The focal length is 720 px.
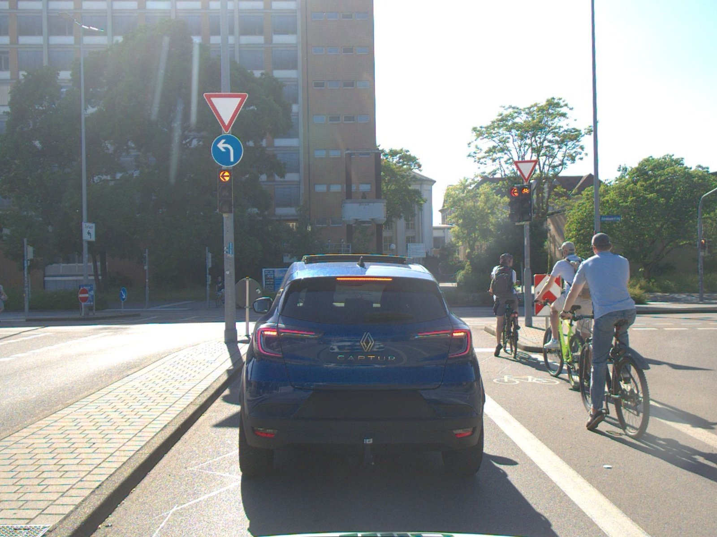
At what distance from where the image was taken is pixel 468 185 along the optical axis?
7114cm

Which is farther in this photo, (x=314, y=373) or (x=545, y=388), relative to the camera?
(x=545, y=388)

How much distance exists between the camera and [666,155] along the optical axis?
47424 millimetres

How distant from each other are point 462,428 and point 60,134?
5003 centimetres

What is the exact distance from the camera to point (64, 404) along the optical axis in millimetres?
8252

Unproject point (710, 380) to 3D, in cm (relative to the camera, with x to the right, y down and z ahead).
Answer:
(483, 146, 992)

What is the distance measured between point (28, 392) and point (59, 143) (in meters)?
45.6

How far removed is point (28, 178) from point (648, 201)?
133 ft

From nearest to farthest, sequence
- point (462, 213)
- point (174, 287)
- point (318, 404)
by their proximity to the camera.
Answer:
point (318, 404) < point (174, 287) < point (462, 213)

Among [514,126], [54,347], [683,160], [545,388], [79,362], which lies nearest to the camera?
[545,388]

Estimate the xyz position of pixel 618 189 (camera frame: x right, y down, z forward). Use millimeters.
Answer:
(15812, -4548, 43948)

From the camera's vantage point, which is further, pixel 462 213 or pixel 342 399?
pixel 462 213

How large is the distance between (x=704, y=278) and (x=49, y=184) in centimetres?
4350

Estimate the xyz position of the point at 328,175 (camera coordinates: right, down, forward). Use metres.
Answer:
(-3.28, -9.75, 79.50)

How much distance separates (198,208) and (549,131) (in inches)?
1393

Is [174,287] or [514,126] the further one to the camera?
[514,126]

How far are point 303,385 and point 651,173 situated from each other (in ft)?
146

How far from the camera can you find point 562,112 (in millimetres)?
65621

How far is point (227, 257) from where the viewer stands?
5270 cm

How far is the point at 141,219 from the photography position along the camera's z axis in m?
49.6

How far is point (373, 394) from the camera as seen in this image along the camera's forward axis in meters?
4.97

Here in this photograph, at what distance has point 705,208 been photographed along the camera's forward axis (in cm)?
4539

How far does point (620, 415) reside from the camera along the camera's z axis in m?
7.31
